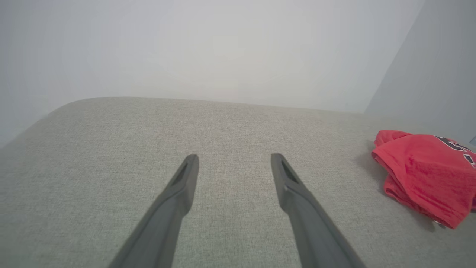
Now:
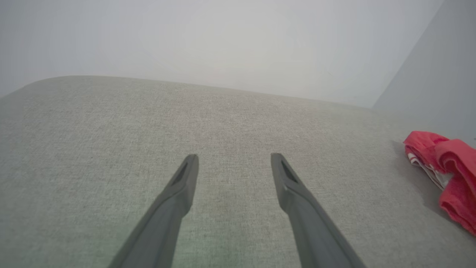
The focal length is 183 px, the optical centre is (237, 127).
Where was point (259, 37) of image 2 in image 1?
[254, 57]
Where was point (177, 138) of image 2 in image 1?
[186, 143]
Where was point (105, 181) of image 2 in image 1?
[136, 173]
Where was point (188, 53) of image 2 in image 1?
[193, 74]
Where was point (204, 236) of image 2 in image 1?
[207, 207]
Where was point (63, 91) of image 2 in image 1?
[94, 110]
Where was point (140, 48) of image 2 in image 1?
[152, 72]
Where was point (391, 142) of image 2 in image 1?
[366, 141]
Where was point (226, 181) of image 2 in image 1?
[223, 172]
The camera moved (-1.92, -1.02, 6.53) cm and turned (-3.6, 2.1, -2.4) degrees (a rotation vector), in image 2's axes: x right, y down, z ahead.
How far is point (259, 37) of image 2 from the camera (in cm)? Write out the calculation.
In image 1: (254, 57)
Lens distortion: small
With the camera's turn undone = (254, 57) rotated by (3.6, -2.1, 2.4) degrees = (251, 44)
Parallax in x = 251 - 259 = -8 px, too small to triangulate
Estimated depth ~ 51.1 cm
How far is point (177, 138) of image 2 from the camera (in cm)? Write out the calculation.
In image 1: (186, 143)
Lens distortion: small
With the camera's turn undone = (186, 143) rotated by (3.6, -2.1, 2.4) degrees = (178, 129)
Parallax in y = 129 - 138 = -9 px, too small to triangulate
Estimated depth ~ 22.1 cm
